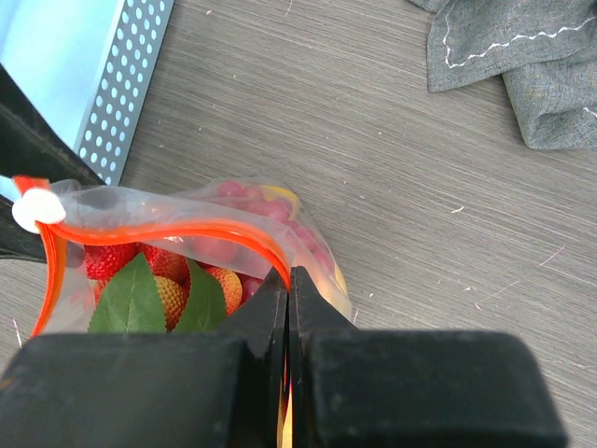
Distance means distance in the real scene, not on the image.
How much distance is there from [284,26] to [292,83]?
0.061 metres

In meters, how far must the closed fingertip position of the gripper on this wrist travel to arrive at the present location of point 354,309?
0.205

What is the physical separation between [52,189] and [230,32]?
0.290m

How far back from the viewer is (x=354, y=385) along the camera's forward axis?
1.24 inches

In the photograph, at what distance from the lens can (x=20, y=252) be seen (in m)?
0.165

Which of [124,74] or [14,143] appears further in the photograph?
[124,74]

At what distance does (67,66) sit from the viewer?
37.7cm

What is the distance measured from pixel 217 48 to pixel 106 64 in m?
0.117

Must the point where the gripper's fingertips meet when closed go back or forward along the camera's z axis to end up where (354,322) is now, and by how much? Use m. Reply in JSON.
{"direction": "forward", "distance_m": 0.187}

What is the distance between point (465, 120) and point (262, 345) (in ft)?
1.135

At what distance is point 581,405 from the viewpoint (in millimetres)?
316

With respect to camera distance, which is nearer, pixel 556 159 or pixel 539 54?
pixel 539 54

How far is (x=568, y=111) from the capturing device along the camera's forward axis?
0.313m

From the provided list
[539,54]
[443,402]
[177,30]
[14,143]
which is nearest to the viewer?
[443,402]

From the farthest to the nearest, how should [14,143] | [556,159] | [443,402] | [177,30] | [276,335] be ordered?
[177,30]
[556,159]
[14,143]
[276,335]
[443,402]

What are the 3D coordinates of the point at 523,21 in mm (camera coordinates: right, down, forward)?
(196, -176, 309)

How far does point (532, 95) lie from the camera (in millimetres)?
305

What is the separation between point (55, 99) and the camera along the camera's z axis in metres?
0.375

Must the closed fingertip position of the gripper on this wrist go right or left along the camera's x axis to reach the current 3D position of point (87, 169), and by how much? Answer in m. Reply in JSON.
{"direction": "left", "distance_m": 0.100}

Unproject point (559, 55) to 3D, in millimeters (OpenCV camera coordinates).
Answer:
(229, -149, 313)

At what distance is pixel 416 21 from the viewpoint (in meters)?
0.356

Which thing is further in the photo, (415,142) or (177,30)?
(177,30)

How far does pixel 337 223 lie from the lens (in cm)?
34.5

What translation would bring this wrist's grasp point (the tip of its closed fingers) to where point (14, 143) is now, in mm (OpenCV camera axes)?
(-122, -56, 12)

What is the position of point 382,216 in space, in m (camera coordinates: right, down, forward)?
(0.084, -0.011, 0.343)

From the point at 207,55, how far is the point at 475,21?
0.259 m

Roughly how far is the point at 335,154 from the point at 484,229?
0.154 meters
